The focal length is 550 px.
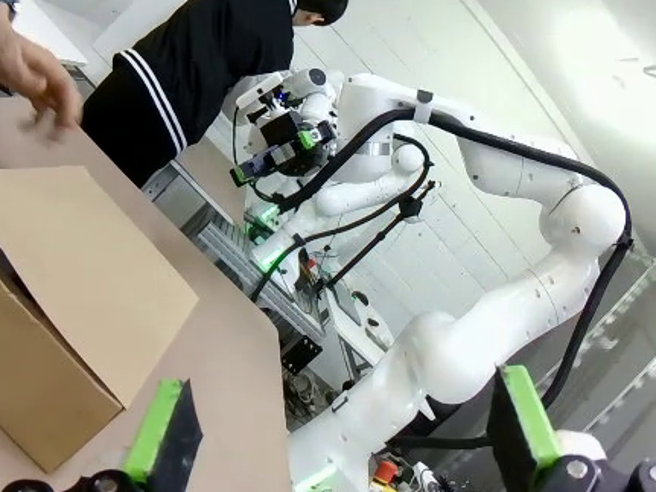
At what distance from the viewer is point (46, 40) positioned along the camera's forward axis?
3.561ft

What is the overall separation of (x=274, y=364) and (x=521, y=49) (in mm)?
2931

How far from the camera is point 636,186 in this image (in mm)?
3101

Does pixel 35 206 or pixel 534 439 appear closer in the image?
pixel 534 439

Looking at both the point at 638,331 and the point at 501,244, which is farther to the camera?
the point at 501,244

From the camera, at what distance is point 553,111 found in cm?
337.4

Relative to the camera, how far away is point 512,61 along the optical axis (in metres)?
3.246

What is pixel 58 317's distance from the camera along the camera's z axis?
0.309 meters

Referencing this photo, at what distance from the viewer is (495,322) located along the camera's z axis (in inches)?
33.07

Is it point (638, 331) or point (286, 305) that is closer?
point (286, 305)

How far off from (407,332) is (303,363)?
1.198 m

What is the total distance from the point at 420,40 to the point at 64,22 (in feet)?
6.877

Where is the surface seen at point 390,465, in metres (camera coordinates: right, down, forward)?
(0.124, 0.429, 1.021)

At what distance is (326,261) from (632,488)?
2703mm

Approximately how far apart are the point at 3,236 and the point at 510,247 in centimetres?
372.6

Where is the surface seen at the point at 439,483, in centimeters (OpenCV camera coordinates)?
(25.9, 55.0, 118.3)

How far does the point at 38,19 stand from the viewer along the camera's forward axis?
116.2cm

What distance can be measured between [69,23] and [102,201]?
1797mm

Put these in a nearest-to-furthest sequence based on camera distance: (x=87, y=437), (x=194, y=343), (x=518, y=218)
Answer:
(x=87, y=437) < (x=194, y=343) < (x=518, y=218)

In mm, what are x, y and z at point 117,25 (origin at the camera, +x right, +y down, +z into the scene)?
(-810, -849, 1909)

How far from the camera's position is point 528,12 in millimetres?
2676

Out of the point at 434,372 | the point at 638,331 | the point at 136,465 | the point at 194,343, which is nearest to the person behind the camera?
the point at 136,465

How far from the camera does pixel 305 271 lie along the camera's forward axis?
2253mm
